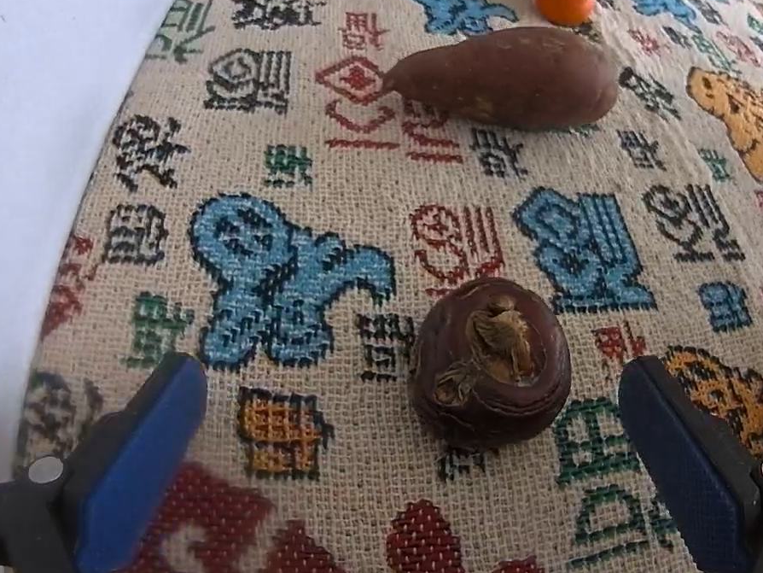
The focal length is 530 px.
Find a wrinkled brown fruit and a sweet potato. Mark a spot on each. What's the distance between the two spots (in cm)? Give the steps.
Wrinkled brown fruit: at (492, 364), depth ≈ 11.8 cm
Sweet potato: at (534, 78), depth ≈ 18.1 cm
Difference across the image ≈ 8.6 cm
Depth difference = 18.1 - 11.8 = 6.3 cm
Straight-line distance = sqrt(difference across the image^2 + depth difference^2) = sqrt(8.6^2 + 6.3^2) = 10.7 cm
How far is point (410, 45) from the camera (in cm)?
23.1
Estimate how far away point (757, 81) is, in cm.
28.9
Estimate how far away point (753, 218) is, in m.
0.200
